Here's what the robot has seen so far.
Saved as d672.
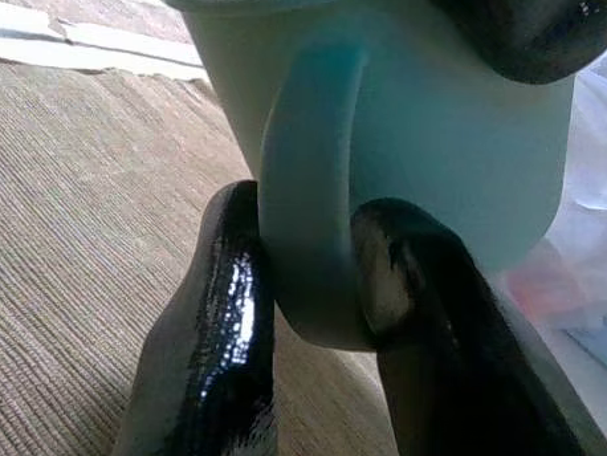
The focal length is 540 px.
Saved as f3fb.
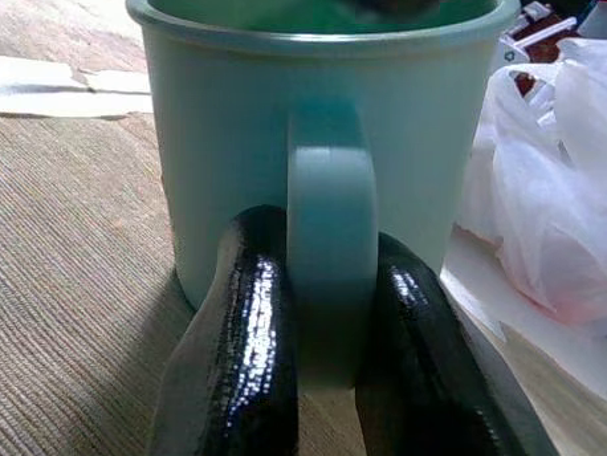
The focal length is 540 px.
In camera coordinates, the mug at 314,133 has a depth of 0.084 meters.
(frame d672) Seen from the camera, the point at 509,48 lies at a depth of 0.077 meters.
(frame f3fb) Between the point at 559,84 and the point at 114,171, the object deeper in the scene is the point at 559,84.
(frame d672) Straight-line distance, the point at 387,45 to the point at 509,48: 0.017 meters.
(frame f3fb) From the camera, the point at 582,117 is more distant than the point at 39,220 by 0.119 meters.
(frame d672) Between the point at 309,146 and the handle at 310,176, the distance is 0.004 meters.
